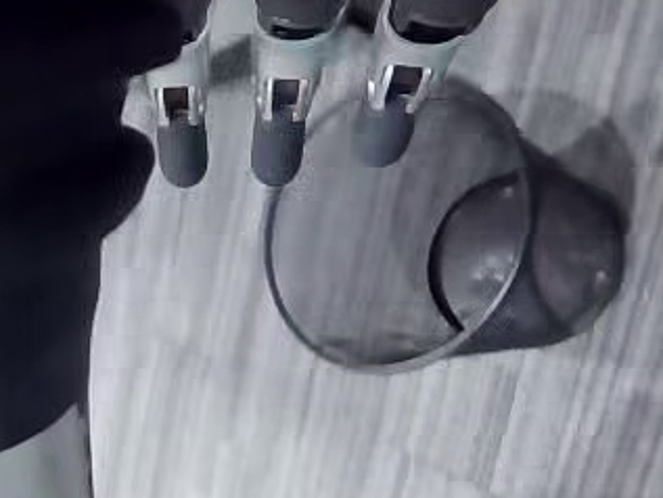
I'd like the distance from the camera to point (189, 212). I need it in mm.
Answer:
approximately 1079 mm
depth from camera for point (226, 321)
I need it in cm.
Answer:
approximately 97.0 cm
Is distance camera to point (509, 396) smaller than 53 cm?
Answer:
no
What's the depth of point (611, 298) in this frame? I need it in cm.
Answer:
approximately 63.3 cm
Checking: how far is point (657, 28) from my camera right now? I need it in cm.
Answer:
approximately 65.1 cm
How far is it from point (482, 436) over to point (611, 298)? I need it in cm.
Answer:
approximately 18.4 cm
